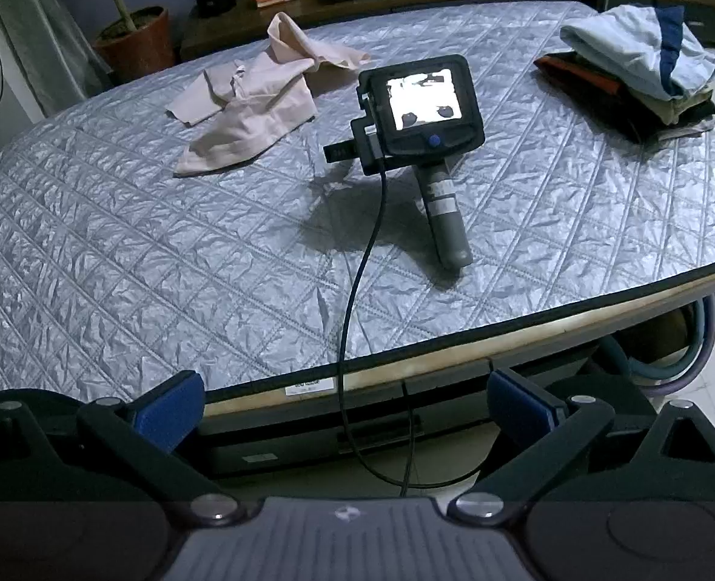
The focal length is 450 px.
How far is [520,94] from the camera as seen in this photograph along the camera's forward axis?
1.851 ft

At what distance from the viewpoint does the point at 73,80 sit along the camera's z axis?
1.085m

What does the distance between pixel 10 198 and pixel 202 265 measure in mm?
480

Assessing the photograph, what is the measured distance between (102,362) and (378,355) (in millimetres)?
282

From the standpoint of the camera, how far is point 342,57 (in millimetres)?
598

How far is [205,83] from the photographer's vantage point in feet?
2.149

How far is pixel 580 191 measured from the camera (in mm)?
457

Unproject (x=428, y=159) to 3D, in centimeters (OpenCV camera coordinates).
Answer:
(6.2, -11.3, 37.7)

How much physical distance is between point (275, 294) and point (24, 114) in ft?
4.109

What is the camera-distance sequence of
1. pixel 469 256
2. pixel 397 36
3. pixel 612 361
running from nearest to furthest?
pixel 469 256, pixel 612 361, pixel 397 36

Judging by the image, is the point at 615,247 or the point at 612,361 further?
the point at 612,361

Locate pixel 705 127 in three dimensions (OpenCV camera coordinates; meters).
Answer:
(0.519, -0.232, 0.487)

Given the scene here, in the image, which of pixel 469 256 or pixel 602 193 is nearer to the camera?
pixel 469 256

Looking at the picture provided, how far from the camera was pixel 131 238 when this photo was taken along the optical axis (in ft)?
1.641

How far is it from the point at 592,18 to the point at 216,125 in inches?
20.99

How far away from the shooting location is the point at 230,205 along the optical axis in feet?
1.657

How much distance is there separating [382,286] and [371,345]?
0.201 ft

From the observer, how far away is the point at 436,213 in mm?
394

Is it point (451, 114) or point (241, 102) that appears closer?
point (451, 114)

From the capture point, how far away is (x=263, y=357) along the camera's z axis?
39.7 cm

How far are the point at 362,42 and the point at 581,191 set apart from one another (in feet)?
1.489

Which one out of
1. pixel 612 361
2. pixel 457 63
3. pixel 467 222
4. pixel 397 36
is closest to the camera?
pixel 457 63

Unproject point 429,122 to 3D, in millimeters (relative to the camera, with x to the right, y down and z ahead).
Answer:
(61, -142, 362)
